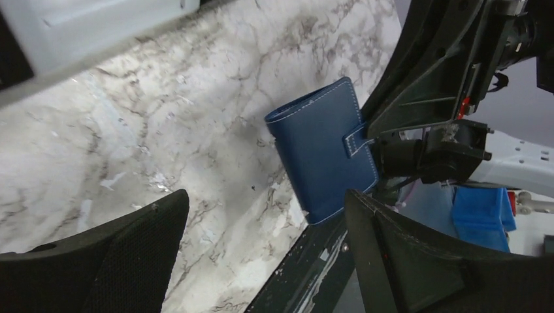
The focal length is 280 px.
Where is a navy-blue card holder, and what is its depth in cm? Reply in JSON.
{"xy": [316, 126], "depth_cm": 21.1}
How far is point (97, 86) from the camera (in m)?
0.194
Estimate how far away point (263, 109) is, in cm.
30.4
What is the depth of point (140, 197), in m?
0.211
